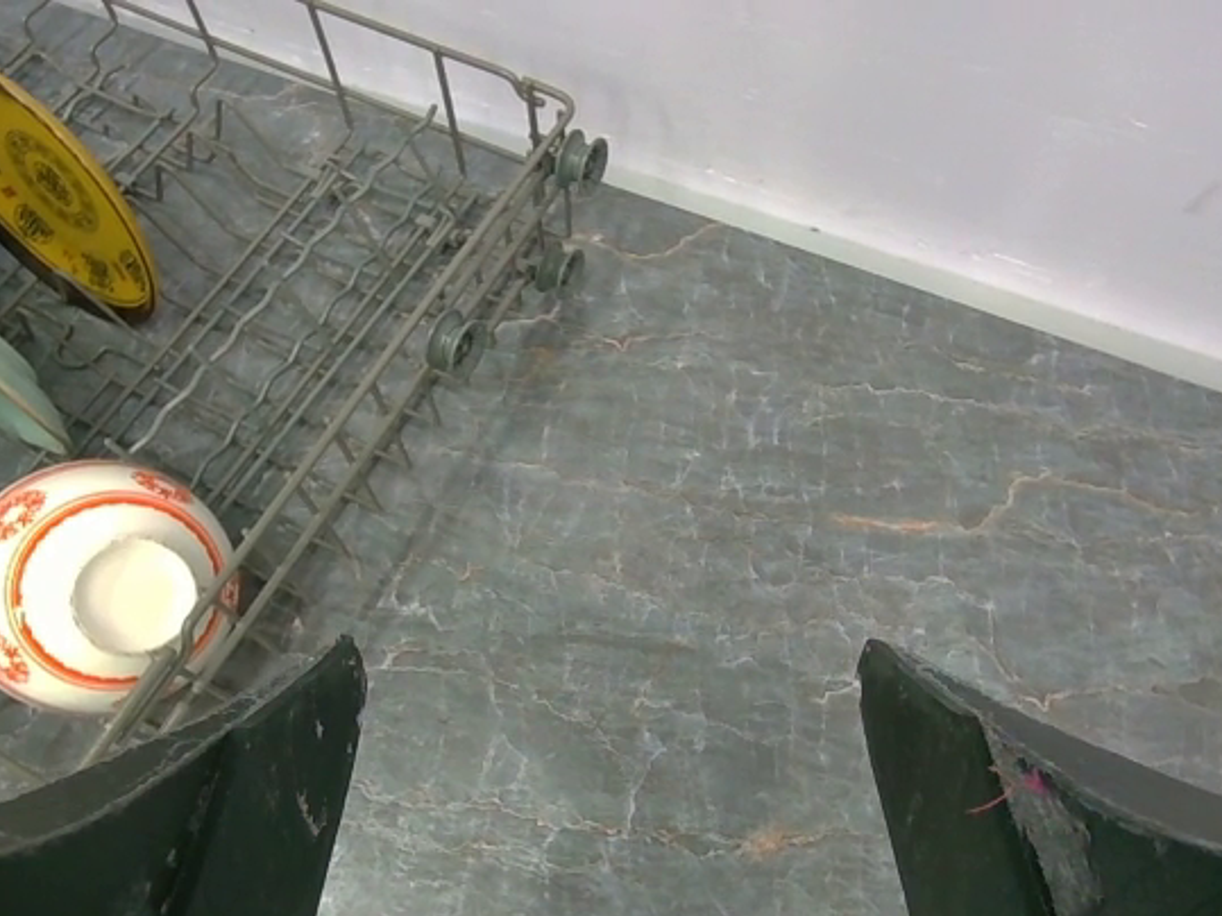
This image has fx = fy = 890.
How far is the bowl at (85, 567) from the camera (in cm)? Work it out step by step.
Physical size: about 9.7 cm
Edge pixels: (37, 471), (136, 680)
Size in pixels = sqrt((136 - 37)^2 + (680 - 471)^2) = 231 px
Depth = focal length * physical size / size in pixels = 890 * 9.7 / 231 = 37.4 cm
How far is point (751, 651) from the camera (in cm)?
43.3
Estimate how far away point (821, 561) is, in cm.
45.3
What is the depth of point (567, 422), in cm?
48.6
